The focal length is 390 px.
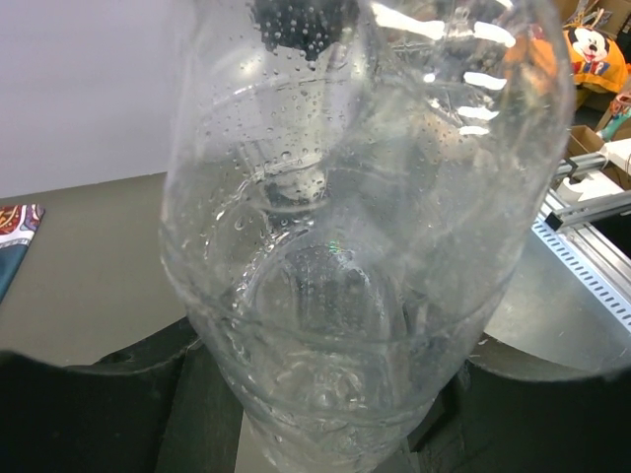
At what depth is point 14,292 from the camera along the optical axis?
551 millimetres

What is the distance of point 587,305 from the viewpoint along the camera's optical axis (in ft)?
1.98

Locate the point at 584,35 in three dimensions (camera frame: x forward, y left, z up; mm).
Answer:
(2163, -1497, 1143)

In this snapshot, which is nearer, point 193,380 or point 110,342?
point 193,380

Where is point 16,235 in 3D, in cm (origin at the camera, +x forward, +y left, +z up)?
(61.2, 48.9, 0.3)

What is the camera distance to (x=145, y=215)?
0.67 meters

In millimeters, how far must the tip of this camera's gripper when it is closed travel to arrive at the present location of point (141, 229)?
587

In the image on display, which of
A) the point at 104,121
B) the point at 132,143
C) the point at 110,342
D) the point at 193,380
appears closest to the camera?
the point at 193,380

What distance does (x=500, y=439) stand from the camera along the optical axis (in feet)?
0.19

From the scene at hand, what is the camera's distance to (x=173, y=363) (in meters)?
0.07

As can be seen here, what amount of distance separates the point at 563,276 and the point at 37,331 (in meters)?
0.80

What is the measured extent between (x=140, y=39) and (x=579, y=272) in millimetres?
815

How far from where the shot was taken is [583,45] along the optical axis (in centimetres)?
215.9

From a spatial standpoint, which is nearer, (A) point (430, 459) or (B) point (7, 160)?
(A) point (430, 459)

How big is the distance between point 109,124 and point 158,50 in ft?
0.53

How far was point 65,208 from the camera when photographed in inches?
26.37

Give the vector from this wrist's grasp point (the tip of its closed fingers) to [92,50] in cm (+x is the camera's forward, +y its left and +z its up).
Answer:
(43.8, 35.3, 30.7)

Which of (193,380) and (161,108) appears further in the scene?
(161,108)

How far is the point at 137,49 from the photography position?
0.61 m

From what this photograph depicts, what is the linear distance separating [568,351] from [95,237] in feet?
2.46

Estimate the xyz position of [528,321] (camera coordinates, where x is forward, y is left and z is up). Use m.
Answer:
(0.576, -0.314, -0.128)

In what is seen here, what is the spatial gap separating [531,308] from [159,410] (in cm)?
64.2

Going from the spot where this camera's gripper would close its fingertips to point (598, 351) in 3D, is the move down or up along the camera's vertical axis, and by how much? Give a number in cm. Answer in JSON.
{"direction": "down", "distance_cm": 14.6}

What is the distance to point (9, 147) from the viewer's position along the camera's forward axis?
64.5 cm

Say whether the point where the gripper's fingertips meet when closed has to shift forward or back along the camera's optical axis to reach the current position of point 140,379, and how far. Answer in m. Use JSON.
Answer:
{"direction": "back", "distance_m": 0.093}

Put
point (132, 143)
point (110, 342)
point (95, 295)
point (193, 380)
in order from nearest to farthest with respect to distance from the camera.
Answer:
point (193, 380) → point (110, 342) → point (95, 295) → point (132, 143)

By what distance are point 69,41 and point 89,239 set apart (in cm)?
30.2
